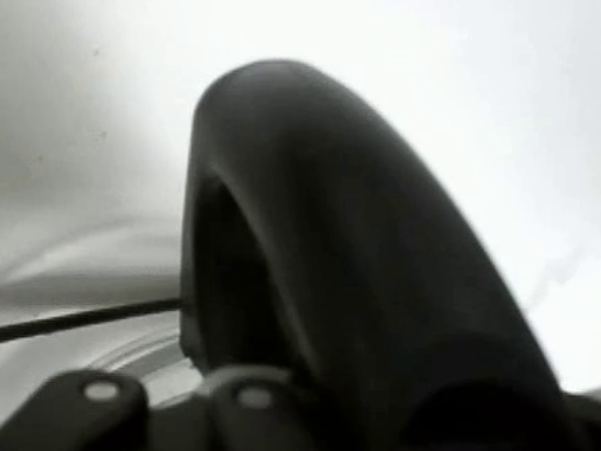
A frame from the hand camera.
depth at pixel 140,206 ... 9.6 inches.
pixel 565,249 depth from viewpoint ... 11.3 inches.
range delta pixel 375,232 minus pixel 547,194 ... -5.5 inches.
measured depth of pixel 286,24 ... 9.6 inches.
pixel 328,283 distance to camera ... 5.4 inches.
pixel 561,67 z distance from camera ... 10.7 inches.
